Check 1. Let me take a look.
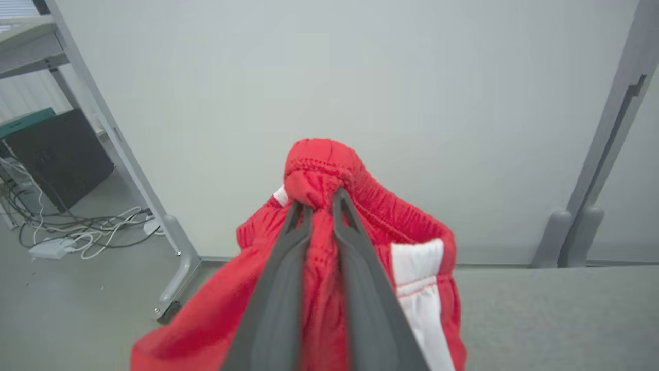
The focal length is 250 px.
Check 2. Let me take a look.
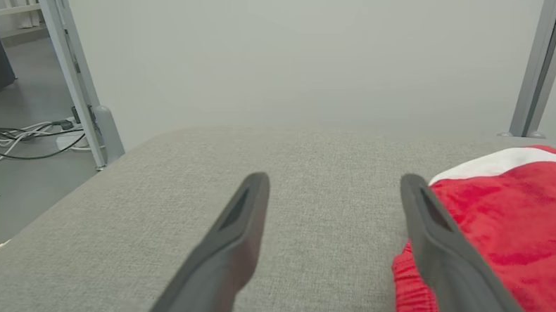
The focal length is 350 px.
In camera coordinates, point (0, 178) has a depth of 1178 mm.
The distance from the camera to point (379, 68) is 682 mm.
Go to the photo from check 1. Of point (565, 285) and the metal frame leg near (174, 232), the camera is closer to point (565, 285).
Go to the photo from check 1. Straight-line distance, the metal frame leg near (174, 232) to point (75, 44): 509 mm.
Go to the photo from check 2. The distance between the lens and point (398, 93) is 694 mm.
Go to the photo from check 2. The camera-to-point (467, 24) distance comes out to 591 mm.
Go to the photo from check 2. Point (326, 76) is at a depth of 728 mm.
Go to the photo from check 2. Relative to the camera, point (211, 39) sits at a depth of 768 mm.
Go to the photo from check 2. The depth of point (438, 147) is 381 mm.
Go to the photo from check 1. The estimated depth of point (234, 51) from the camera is 448 mm.
